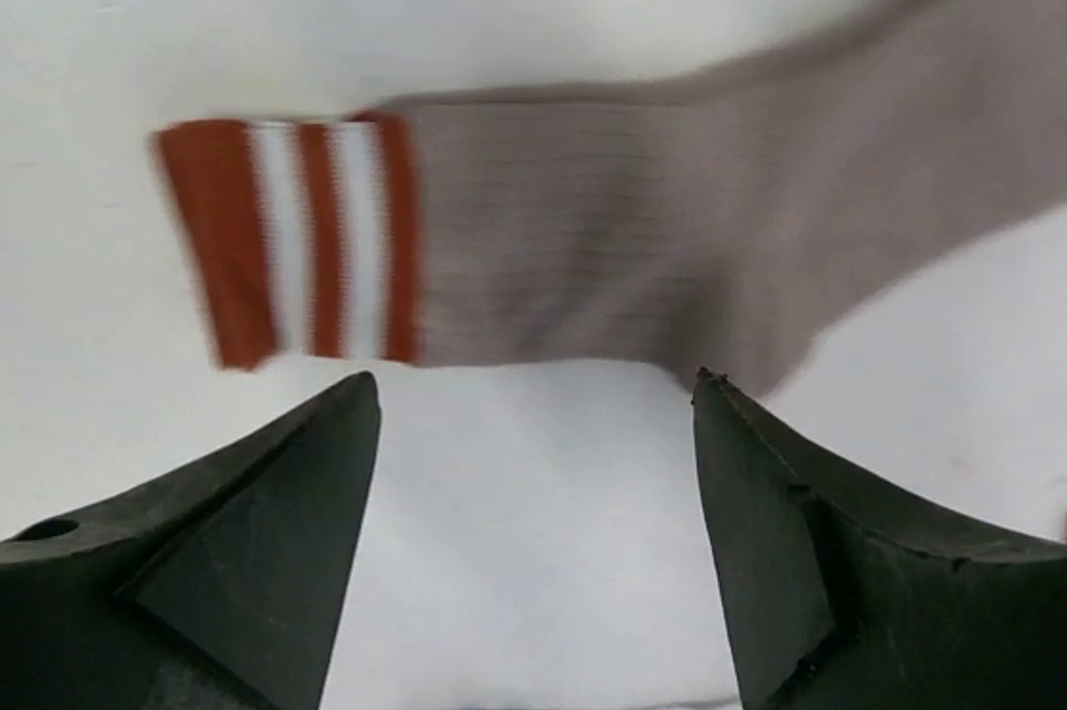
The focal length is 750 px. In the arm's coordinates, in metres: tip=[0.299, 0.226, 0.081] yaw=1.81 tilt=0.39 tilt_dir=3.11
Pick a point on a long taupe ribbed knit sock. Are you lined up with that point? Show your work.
Long taupe ribbed knit sock: pixel (686, 224)
Spot straight below the gripper: (515, 242)
Gap right in the image ≈ 0.049 m
Gap up in the image ≈ 0.003 m
Image right, in the arm's axes = (cos(yaw), sin(yaw)) = (cos(1.81), sin(1.81)) = (-0.237, 0.972)
Image up, in the arm's axes = (-sin(yaw), cos(yaw)) = (-0.972, -0.237)
Move = gap right × image right + gap up × image up = 0.049 × (-0.237, 0.972) + 0.003 × (-0.972, -0.237) = (-0.015, 0.047) m
New position = tip + move = (0.299, 0.226) + (-0.015, 0.047) = (0.284, 0.273) m
Distance to move = √((-0.015)² + 0.047²) = 0.049 m
Lined up (within 0.02 m)? 0.049 ≥ 0.02, so no
